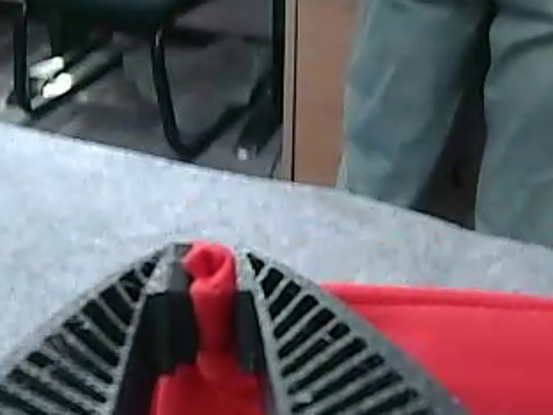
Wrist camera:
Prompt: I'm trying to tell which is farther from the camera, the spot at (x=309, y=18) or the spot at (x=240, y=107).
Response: the spot at (x=240, y=107)

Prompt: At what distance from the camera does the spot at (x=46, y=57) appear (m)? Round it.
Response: ~2.2 m

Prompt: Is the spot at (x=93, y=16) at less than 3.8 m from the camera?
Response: yes

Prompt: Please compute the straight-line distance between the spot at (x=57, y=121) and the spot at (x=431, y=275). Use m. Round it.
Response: ~1.6 m

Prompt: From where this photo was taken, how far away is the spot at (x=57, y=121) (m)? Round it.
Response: ~1.9 m

